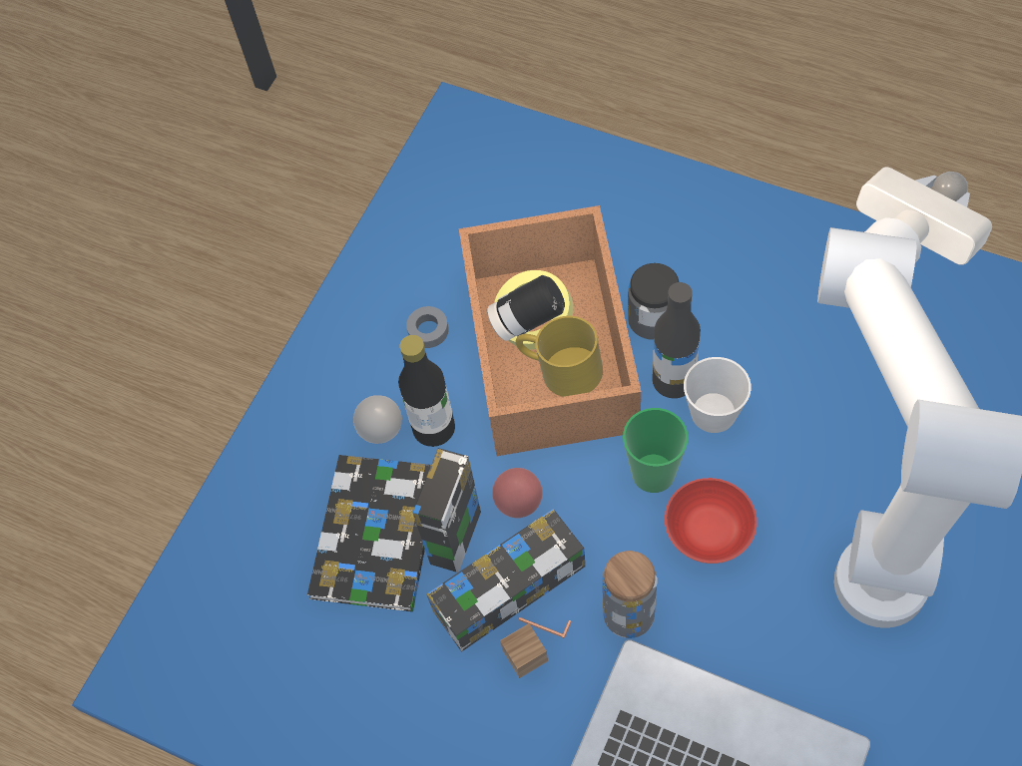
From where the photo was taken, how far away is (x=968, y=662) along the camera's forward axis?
171.1 cm

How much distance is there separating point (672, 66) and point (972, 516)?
4.990 feet

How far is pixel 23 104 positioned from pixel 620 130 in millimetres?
1344

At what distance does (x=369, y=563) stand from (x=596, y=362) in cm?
40.2

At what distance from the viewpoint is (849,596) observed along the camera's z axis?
5.658ft

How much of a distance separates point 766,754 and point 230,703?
0.673 metres

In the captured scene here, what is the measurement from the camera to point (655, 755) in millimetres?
1671

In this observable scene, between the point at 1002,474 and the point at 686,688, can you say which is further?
the point at 686,688

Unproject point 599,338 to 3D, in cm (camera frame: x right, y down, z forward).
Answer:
(12.6, -6.3, 196.2)

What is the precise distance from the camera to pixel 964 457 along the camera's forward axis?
1265 mm

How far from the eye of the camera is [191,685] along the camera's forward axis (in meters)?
1.766

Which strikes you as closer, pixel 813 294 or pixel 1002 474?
pixel 1002 474

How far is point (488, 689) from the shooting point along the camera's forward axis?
5.698ft

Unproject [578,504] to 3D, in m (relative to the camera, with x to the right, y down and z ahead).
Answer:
(0.090, 0.163, 1.847)

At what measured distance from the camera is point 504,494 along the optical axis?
179.6cm

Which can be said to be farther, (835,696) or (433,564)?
(433,564)

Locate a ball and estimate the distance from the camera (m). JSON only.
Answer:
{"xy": [951, 186], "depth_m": 1.695}

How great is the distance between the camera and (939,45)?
299.8cm
